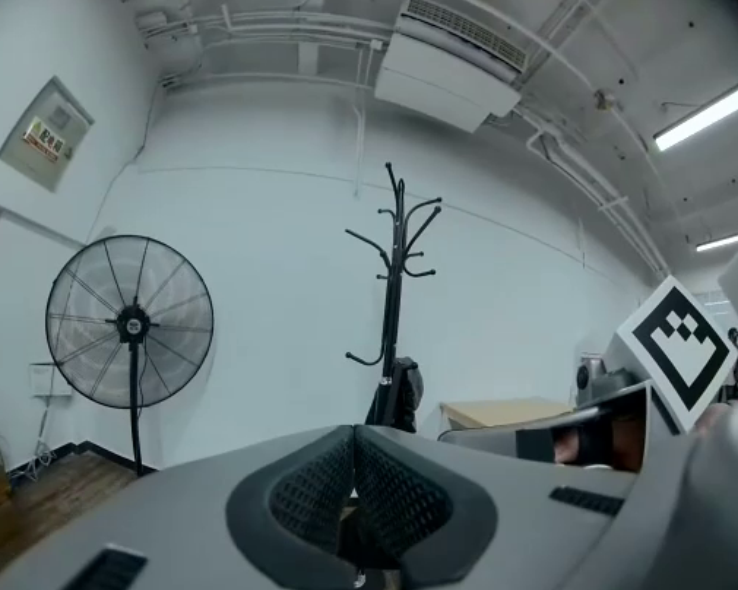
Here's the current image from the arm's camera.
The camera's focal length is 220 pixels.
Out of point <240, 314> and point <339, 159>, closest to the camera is point <240, 314>.
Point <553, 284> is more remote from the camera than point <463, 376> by 0.51 m.
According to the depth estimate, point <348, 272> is 1.46 m from the camera.
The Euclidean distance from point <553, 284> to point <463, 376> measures 1.56 m.
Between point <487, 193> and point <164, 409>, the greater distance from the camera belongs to point <487, 193>.
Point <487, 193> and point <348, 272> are 1.64 m apart.
